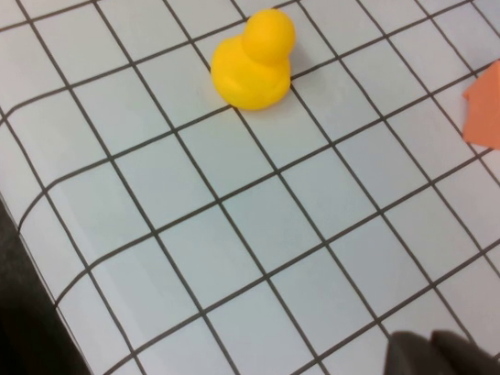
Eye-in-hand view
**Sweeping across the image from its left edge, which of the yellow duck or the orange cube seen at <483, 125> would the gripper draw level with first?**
The yellow duck

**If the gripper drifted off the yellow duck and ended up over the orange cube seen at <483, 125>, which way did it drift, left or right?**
Right

